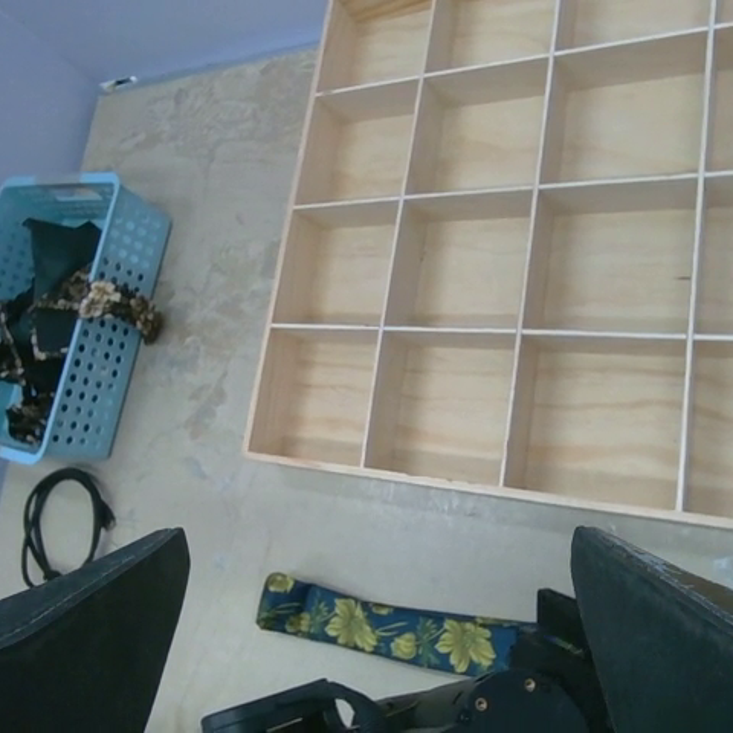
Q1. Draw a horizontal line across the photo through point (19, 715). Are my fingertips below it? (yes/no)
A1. No.

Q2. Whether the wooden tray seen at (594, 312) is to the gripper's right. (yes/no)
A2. Yes.

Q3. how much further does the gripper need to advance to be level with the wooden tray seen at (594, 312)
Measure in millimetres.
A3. ~305 mm.

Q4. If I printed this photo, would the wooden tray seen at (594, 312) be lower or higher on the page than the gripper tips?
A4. Higher.

